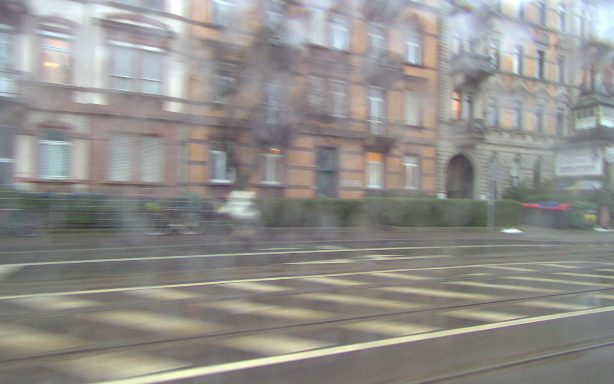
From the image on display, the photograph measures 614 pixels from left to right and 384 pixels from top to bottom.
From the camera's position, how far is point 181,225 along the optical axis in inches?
505

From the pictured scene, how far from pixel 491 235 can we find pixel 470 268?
24.3 ft

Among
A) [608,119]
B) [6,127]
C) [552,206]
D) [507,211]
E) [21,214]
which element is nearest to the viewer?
[21,214]

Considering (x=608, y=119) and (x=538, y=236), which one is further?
(x=608, y=119)

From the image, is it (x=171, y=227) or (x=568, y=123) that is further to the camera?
(x=568, y=123)

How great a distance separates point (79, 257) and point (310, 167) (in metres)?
11.4

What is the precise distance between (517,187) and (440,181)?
20.6ft

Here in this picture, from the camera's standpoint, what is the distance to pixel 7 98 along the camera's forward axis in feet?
47.4

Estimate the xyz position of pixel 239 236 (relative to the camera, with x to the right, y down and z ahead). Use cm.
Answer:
(-184, 117, 1026)

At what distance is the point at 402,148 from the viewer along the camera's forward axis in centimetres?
2240

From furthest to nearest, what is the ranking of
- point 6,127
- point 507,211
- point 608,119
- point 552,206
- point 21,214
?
point 608,119
point 552,206
point 507,211
point 6,127
point 21,214

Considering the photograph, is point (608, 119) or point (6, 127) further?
point (608, 119)

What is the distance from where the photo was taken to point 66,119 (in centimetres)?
1550

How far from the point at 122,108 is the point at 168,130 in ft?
6.72

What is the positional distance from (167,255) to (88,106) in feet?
25.1

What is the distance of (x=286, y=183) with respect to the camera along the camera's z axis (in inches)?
765

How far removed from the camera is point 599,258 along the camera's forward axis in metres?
9.55

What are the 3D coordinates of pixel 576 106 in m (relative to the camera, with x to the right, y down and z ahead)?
(19.58, -5.96, 27.61)

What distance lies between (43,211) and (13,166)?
5175 mm

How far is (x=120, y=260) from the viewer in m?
12.2

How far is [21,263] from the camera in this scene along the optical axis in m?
11.2

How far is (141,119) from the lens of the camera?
16.5 metres

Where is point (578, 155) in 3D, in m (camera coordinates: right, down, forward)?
(15.40, -1.98, 21.57)
